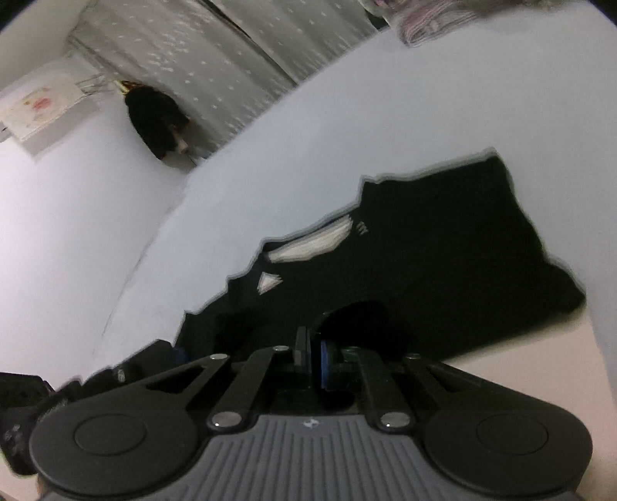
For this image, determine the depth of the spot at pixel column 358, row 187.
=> 1.0 ft.
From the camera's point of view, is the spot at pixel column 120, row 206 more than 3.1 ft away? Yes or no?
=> Yes.
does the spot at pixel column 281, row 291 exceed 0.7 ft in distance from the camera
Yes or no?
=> Yes.
